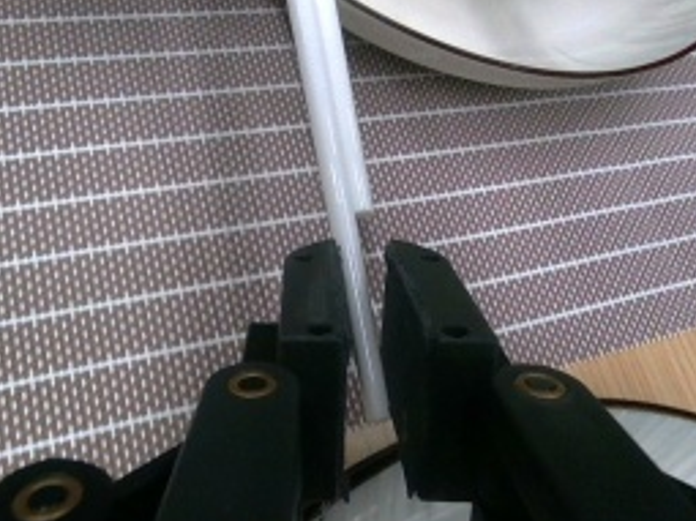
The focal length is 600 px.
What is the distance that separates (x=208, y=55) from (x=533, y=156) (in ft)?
0.312

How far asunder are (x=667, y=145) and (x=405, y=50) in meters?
0.102

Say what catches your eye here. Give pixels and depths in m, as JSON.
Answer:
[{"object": "chopsticks", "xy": [326, 64], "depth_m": 0.101}]

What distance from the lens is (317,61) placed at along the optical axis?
10.0 centimetres

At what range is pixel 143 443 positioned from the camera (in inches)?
4.54

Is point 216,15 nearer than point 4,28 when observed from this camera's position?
No

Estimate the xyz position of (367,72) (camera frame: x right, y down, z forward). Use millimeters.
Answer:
(5, -53, 168)

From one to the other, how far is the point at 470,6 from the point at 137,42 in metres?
0.098

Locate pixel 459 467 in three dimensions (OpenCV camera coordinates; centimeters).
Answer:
(1.4, 2.7, 7.7)

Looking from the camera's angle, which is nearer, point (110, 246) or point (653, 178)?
point (110, 246)

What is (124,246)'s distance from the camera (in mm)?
128

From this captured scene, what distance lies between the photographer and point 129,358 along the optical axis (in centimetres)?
12.0

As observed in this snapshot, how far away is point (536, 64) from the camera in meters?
0.170

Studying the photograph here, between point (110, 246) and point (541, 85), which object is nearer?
point (110, 246)

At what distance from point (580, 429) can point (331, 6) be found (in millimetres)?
77

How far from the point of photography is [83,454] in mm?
111

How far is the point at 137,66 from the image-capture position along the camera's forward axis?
146 millimetres

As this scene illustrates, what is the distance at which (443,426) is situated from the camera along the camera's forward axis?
7.6 centimetres
